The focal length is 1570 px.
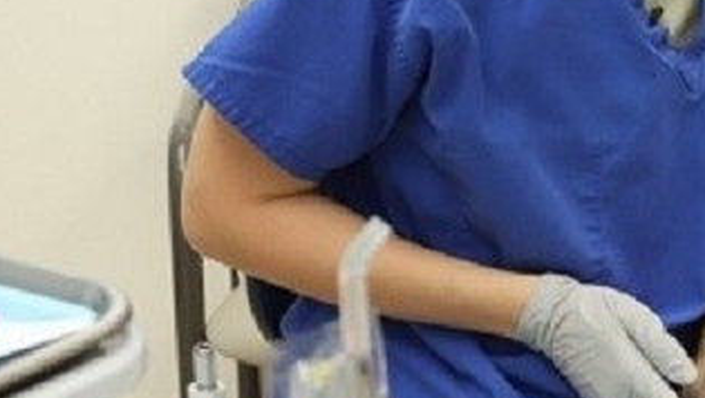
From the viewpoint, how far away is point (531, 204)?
1218 mm

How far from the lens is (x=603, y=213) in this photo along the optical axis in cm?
124

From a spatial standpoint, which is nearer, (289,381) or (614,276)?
(289,381)

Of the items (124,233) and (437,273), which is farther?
(124,233)

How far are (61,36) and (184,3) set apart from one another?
0.20 meters

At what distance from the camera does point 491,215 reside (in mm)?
1237

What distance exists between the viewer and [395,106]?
4.00 ft

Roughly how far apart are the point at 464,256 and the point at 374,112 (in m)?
0.15

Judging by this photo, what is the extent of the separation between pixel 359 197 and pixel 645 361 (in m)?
0.28

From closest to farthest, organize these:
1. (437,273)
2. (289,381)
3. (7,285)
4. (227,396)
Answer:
(289,381), (7,285), (227,396), (437,273)

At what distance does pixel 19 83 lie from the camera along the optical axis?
2.49 m

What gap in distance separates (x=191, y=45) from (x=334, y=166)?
1.27m

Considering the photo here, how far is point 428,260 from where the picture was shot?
1.21 metres

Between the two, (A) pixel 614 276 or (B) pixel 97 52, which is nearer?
(A) pixel 614 276

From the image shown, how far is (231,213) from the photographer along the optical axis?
4.08 ft

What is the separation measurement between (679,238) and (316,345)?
71cm

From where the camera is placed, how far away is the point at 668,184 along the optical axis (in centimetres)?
124

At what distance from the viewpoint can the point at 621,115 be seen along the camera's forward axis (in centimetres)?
122

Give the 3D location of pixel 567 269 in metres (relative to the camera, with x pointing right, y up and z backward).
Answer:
(0.17, -0.06, -1.25)

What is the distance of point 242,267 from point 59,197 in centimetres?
135

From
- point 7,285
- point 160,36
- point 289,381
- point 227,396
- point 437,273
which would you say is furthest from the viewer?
point 160,36

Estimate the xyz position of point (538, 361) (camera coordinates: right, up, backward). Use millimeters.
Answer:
(147, -128, -1244)

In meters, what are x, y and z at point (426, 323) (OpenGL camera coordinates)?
(0.06, -0.10, -1.24)
